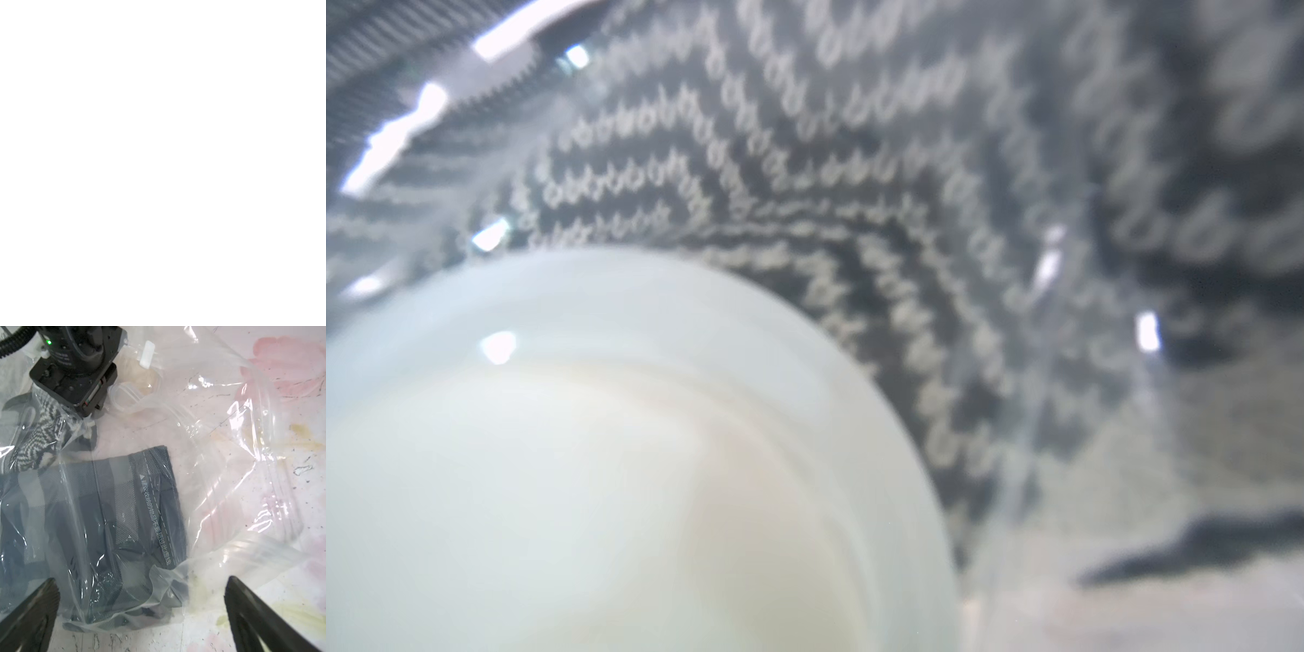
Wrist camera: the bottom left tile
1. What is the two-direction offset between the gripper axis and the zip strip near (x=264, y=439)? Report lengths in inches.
6.0 in right and 1.3 in up
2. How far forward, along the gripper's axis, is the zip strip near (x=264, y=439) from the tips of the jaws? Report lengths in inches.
around 6.5 in
